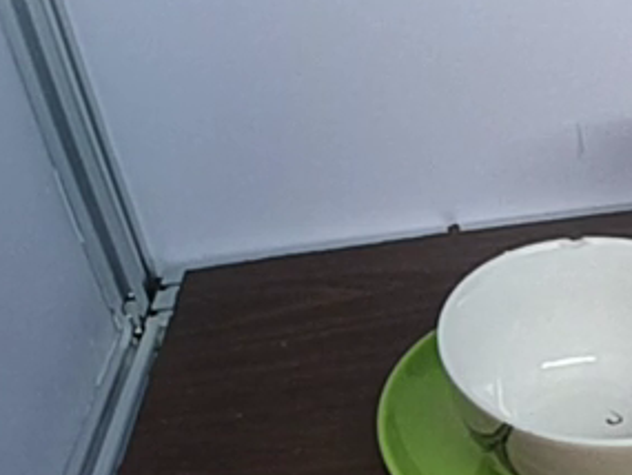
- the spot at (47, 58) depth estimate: 43.2 cm.
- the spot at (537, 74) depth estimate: 44.9 cm.
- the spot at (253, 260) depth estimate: 48.2 cm.
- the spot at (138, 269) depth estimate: 51.1 cm.
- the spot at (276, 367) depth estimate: 37.8 cm.
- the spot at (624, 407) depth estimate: 28.2 cm.
